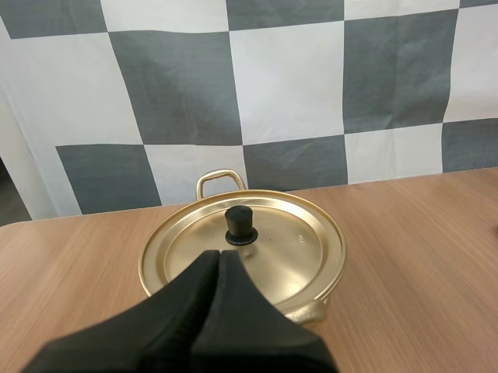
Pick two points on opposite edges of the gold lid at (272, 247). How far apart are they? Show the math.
Real span ≈ 16.4 cm
Endpoints: (159, 227), (344, 261)
Span in the image = √((344 − 159)² + (261 − 227)²) = 188 px
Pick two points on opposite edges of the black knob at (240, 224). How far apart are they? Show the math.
Real span ≈ 3.3 cm
Endpoints: (240, 206), (241, 244)
Span in the image = √((241 − 240)² + (244 − 206)²) = 38 px
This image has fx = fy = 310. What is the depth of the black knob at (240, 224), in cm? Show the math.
Distance from the camera = focal length × real span ÷ span in the image = 310 × 3.3 ÷ 38 = 26.9 cm
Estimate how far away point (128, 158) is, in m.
0.475
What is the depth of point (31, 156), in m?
0.492
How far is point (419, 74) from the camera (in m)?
0.445
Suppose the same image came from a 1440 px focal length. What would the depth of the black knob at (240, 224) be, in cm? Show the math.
Distance from the camera = focal length × real span ÷ span in the image = 1440 × 3.3 ÷ 38 = 125.1 cm
